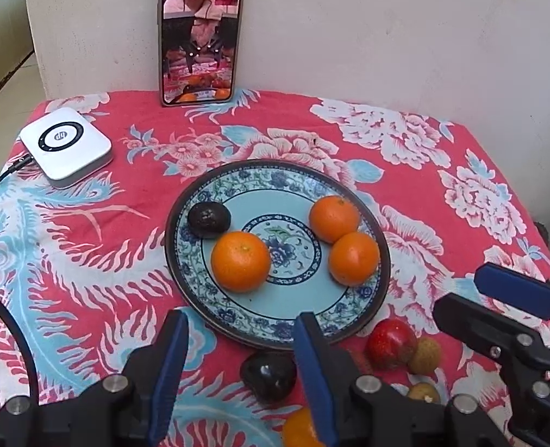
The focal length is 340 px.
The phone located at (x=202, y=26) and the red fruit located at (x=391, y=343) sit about 29.1 cm from each other.
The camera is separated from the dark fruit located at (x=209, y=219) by 20.2 cm.
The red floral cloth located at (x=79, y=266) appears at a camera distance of 18.3 cm.
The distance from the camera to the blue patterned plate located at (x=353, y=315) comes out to 19.3 cm.
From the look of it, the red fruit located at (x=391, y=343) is 16.6 cm from the camera.
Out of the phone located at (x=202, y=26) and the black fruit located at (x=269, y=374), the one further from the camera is the phone.
